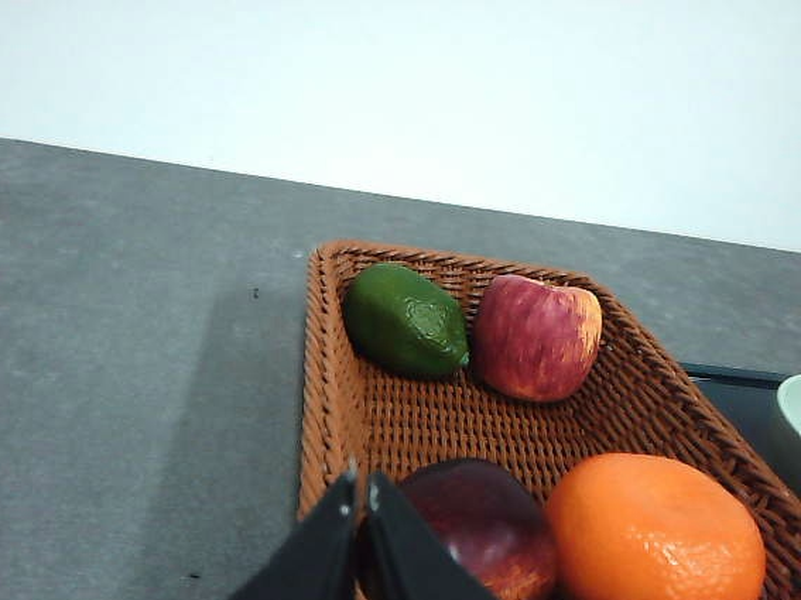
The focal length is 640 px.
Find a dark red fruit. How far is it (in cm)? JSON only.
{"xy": [485, 525], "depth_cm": 20.8}
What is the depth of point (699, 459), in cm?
29.6
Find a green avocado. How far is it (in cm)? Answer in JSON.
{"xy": [406, 321], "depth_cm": 35.7}
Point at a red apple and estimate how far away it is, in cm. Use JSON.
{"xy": [538, 336], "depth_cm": 34.3}
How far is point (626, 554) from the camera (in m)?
0.218
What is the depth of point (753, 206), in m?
0.770
